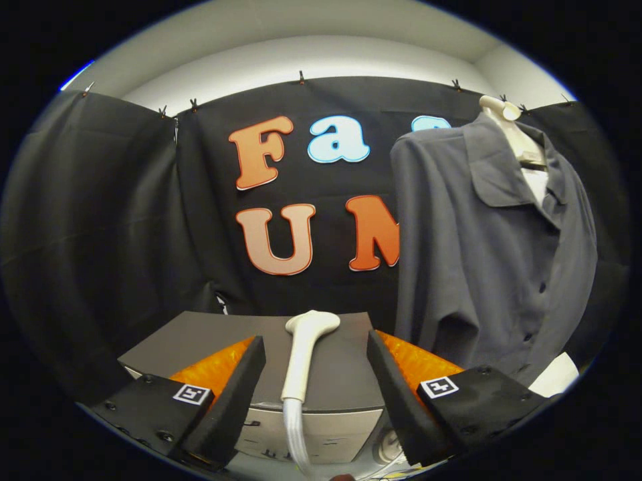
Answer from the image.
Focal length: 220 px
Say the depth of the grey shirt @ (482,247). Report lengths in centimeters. About 19.2 cm
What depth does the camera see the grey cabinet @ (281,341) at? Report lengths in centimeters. About 40.3 cm
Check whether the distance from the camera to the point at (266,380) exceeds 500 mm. No
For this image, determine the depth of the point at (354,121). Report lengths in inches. About 30.5 in
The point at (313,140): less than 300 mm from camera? No
